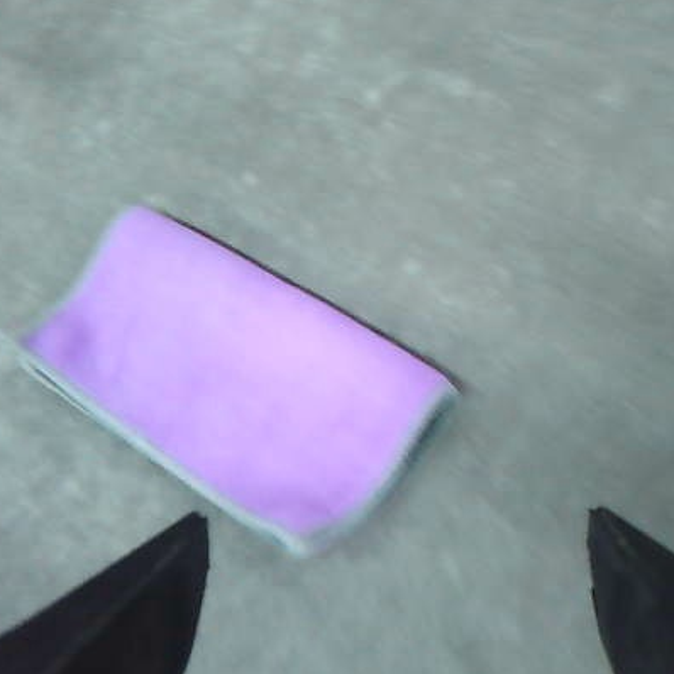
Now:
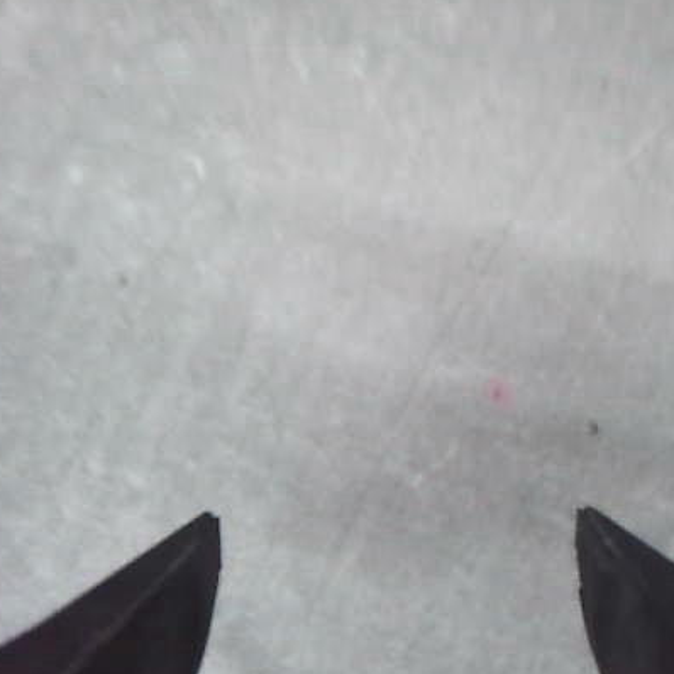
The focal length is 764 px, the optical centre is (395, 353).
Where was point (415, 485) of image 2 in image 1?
hidden
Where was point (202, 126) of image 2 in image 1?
[510, 242]
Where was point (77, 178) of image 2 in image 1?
[408, 268]
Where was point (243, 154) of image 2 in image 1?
[538, 272]
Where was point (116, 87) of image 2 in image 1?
[448, 199]
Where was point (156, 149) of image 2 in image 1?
[471, 255]
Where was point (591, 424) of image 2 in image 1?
out of view
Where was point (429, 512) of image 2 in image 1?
hidden
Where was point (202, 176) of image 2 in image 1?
[503, 284]
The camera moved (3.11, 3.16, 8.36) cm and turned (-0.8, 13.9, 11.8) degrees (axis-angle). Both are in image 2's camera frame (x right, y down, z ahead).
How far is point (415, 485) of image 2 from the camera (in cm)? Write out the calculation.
Match in image 1: hidden, so can't triangulate
Depth ≈ 27.9 cm
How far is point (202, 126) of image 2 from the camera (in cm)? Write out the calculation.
Match in image 1: (510, 242)
Lens distortion: small
With the camera's turn undone = (510, 242) rotated by (0.8, -13.9, -11.8) degrees = (299, 229)
Shift in y = 229 - 126 = 103 px
Pixels from centre = 229 - 353 = -124 px
Depth = (focal length * move down - pixels from centre * move ahead) / shift = (764 * 3.16 - (-124) * 8.36) / 103 = (2414.24 - (-1036.64)) / 103 = 3450.88 / 103 = 33.5 cm
